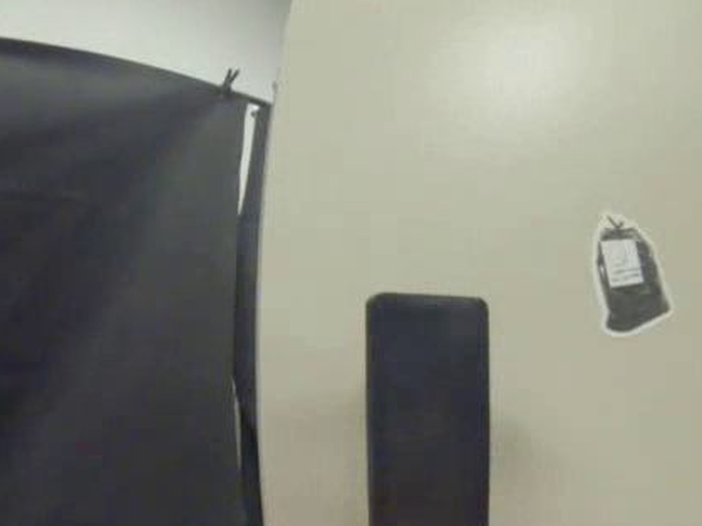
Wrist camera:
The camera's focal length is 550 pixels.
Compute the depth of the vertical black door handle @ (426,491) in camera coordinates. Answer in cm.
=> 10.3 centimetres
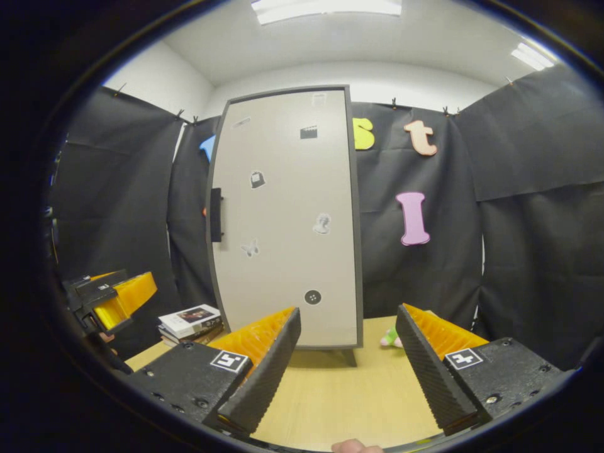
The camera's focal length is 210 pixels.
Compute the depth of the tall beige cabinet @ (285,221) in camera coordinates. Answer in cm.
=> 47.8 centimetres
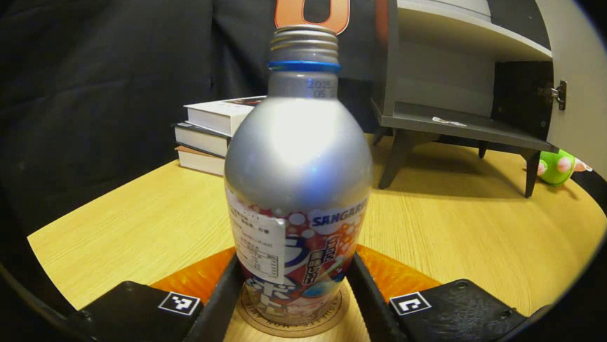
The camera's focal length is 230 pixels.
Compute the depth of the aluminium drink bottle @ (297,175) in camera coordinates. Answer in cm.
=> 7.2 centimetres
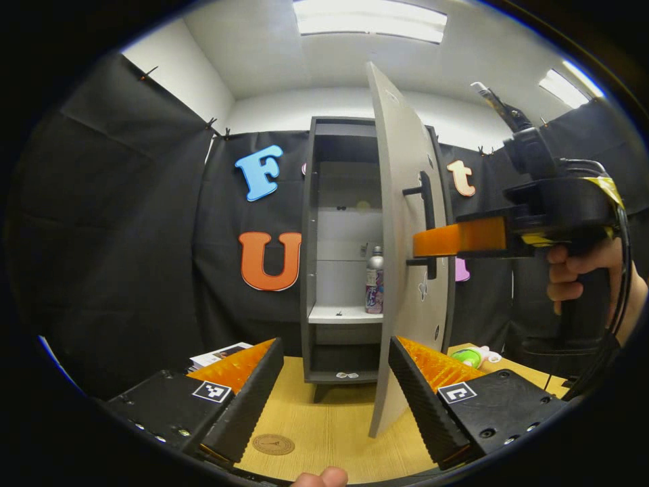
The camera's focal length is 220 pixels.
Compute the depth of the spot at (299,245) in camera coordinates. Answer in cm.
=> 94.0 centimetres
